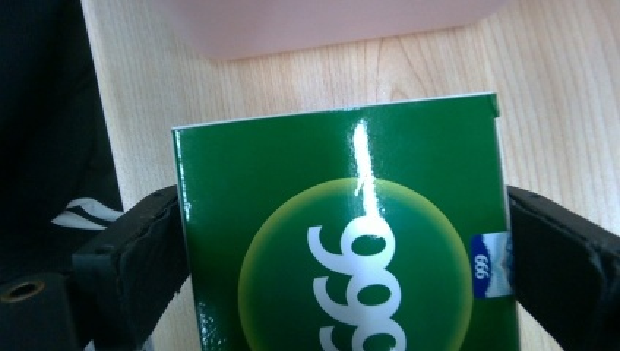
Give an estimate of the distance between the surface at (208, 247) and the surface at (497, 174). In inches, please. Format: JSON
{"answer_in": 3}

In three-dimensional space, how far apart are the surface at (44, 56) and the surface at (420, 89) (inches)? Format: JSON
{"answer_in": 8}

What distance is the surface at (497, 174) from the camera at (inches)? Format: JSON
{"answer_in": 3}

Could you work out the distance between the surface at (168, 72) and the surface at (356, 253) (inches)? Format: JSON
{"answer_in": 5}

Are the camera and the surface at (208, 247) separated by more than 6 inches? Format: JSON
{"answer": false}

